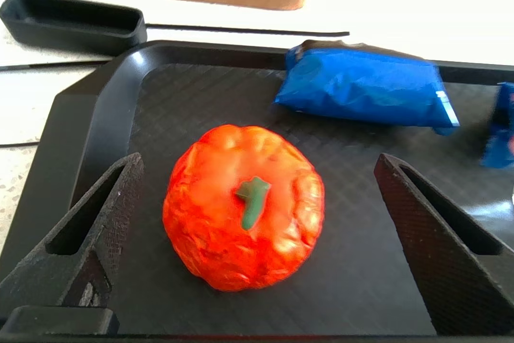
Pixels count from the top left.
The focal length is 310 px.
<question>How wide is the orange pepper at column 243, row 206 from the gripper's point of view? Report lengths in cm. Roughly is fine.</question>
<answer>That'd be about 7 cm.</answer>
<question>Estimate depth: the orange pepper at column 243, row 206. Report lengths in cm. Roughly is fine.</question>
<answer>Estimated at 13 cm.</answer>
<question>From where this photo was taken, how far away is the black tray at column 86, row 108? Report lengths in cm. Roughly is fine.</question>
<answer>Close to 18 cm.</answer>
